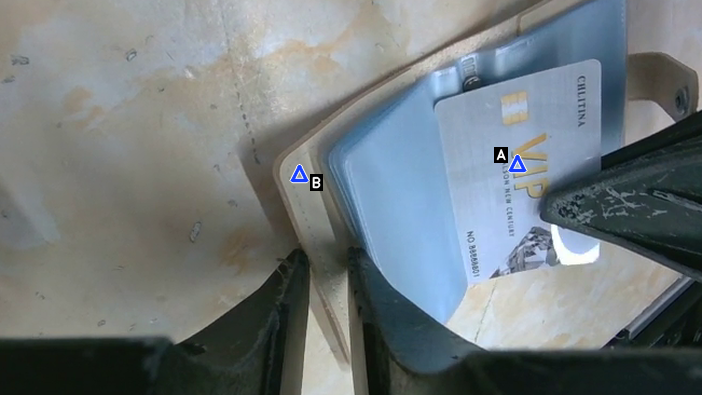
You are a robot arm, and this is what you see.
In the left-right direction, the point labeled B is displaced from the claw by 0.7 cm to the left.
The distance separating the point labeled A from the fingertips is 7.8 cm.
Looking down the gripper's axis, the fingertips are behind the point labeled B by 1.2 cm.
